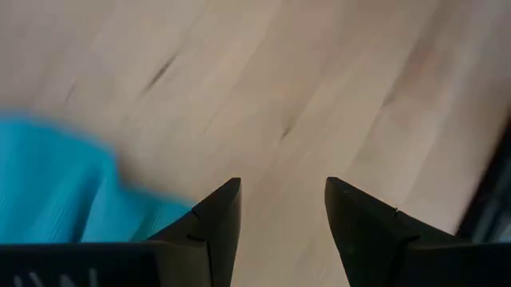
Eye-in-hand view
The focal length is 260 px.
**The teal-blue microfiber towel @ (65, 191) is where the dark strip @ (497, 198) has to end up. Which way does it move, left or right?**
left

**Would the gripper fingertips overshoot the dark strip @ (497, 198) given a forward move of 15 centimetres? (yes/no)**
yes

